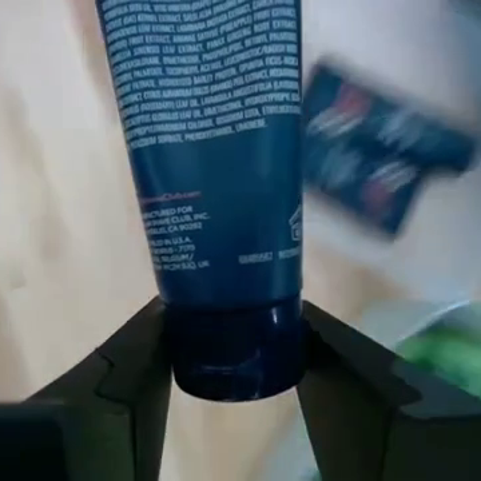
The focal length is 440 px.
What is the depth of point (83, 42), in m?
0.26
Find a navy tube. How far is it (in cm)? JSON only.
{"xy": [205, 54], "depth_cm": 6.8}
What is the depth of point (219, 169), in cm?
7.2
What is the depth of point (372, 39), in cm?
26.6
